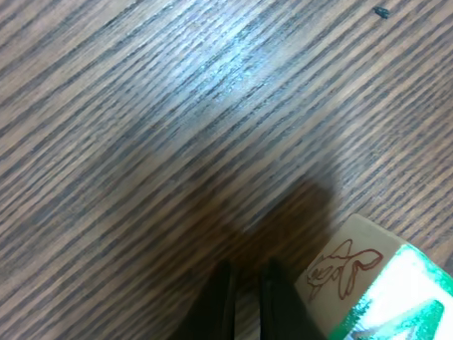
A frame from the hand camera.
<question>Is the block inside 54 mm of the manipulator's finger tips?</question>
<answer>yes</answer>
